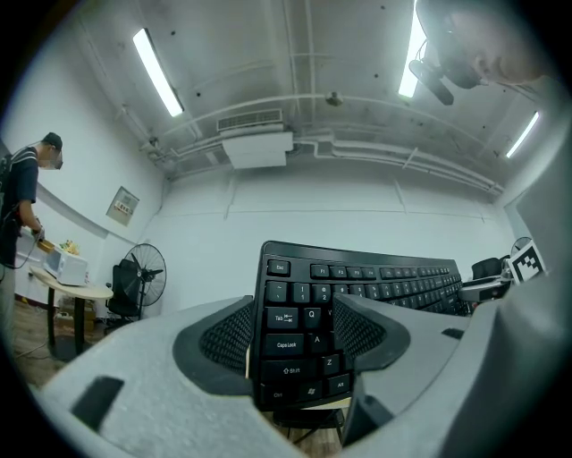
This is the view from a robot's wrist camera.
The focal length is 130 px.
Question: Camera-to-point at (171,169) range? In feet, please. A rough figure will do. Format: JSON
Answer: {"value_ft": 7}

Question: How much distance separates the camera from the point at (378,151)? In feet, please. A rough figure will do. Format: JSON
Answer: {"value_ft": 5}

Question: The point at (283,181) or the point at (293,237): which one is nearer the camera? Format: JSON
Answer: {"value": "point at (293,237)"}

